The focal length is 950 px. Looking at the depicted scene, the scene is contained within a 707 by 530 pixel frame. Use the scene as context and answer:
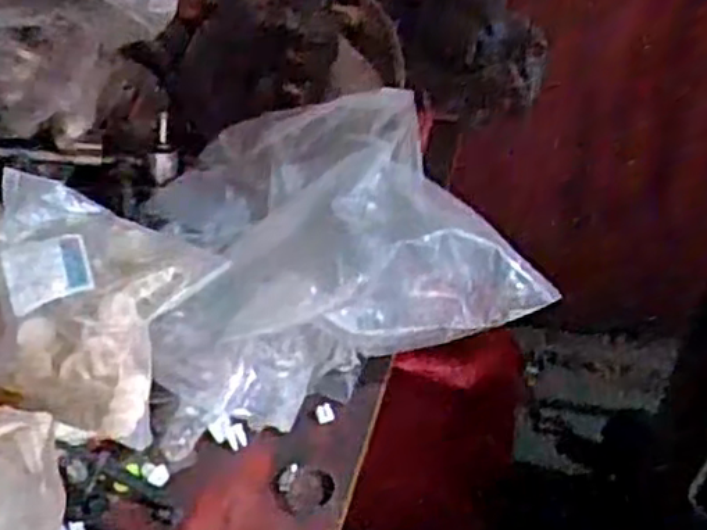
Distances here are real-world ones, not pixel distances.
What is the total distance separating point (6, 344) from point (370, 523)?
0.75 m

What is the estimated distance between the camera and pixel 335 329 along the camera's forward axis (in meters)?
0.59

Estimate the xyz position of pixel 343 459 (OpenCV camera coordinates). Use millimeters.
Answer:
(-6, 127, 619)

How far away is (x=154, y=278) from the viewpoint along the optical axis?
0.60 metres

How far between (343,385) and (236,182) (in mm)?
161

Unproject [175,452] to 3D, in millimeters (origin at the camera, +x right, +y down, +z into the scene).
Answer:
(-115, 122, 613)

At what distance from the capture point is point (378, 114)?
2.116 ft

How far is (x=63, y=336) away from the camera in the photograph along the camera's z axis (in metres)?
0.58

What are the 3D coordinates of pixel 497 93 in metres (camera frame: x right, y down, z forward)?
(0.135, -0.161, 0.888)

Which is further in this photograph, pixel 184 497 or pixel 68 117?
pixel 68 117

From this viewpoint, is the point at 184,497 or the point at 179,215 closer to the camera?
the point at 184,497

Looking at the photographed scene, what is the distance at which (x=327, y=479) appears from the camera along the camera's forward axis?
604mm

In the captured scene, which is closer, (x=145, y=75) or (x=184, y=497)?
(x=184, y=497)

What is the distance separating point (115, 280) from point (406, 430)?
0.68 metres

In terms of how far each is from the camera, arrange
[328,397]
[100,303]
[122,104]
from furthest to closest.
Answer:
[122,104]
[328,397]
[100,303]

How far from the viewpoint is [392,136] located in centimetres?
67.1

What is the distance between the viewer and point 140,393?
600 mm

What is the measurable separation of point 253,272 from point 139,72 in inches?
8.43

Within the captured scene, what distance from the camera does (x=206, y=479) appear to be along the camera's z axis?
60.7 centimetres

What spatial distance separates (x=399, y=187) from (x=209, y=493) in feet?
0.78

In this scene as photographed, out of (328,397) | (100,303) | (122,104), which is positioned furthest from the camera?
(122,104)

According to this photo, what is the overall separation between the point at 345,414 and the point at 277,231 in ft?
0.43

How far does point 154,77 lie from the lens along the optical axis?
748 millimetres
